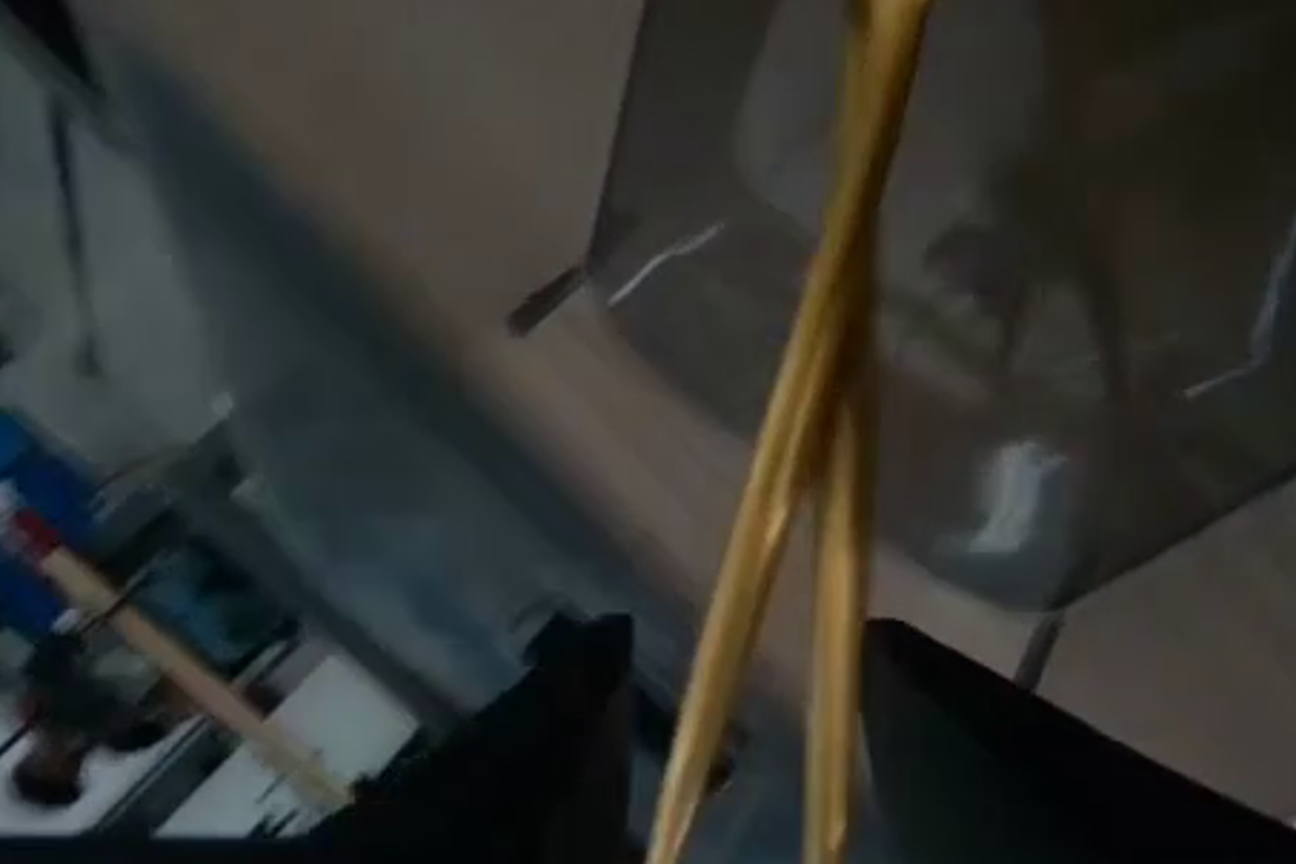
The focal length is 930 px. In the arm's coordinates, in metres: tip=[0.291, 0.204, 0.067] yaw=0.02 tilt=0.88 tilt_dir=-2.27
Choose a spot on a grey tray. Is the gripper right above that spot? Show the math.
Grey tray: pixel (1137, 321)
Where the gripper would land: (851, 561)
Error right in the image ≈ 0.011 m
Error up in the image ≈ 0.007 m
Image right, in the arm's axes = (cos(yaw), sin(yaw)) = (cos(0.02), sin(0.02)) = (1.000, 0.020)
Image up, in the arm's axes = (-sin(yaw), cos(yaw)) = (-0.020, 1.000)
Move = error right * image right + error up * image up = 0.011 * (1.000, 0.020) + 0.007 * (-0.020, 1.000) = (0.011, 0.007) m
Target = tip + move = (0.291, 0.204) + (0.011, 0.007) = (0.302, 0.211) m
Distance to move = sqrt(0.011^2 + 0.007^2) = 0.013 m
Lined up (within 0.02 m)? 0.013 < 0.02, so yes
